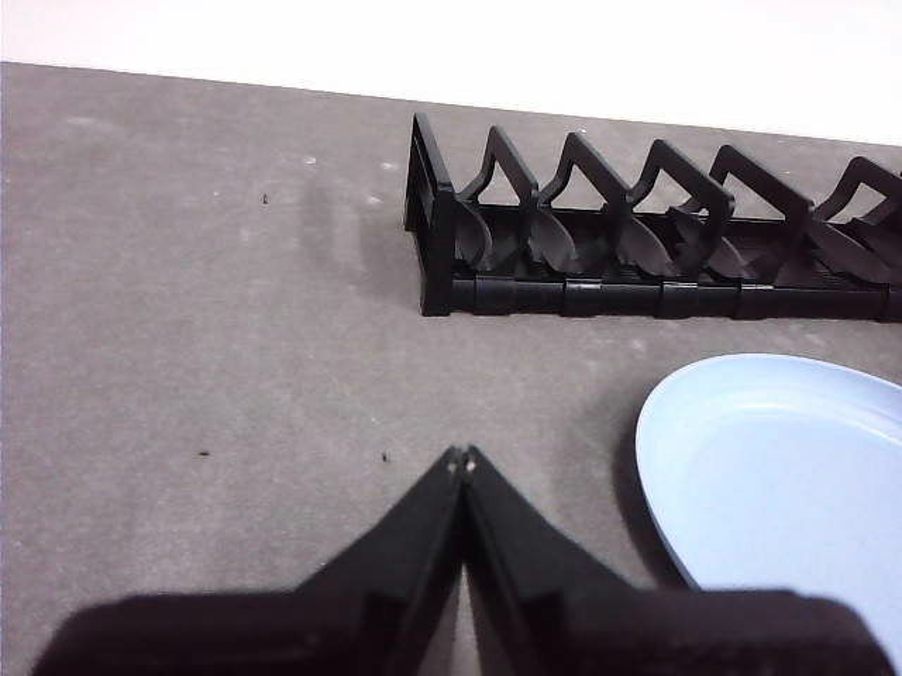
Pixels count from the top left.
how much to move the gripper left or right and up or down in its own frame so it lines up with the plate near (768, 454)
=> It's 14.3 cm right and 8.4 cm down.
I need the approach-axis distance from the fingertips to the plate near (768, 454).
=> About 14.7 cm.
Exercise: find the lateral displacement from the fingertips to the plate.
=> Best guess: 14.3 cm right.
